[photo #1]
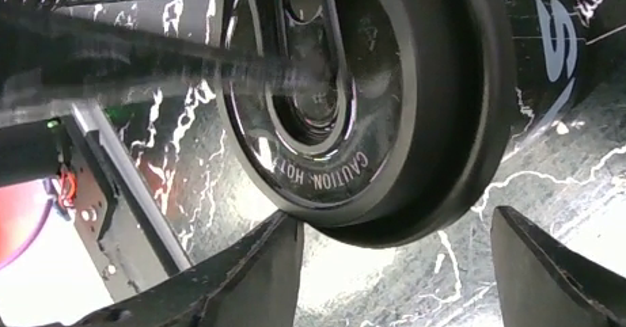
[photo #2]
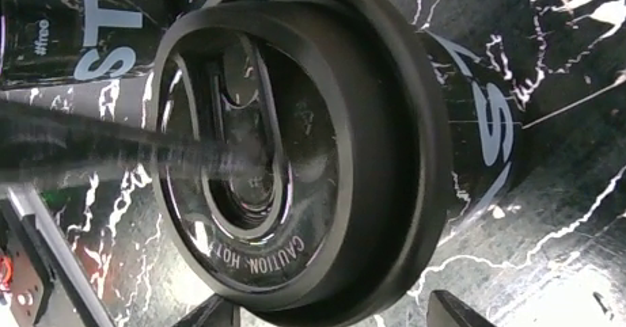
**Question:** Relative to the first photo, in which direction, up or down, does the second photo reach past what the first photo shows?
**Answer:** up

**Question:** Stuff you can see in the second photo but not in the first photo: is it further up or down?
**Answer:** up

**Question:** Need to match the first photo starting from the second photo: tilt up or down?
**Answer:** down

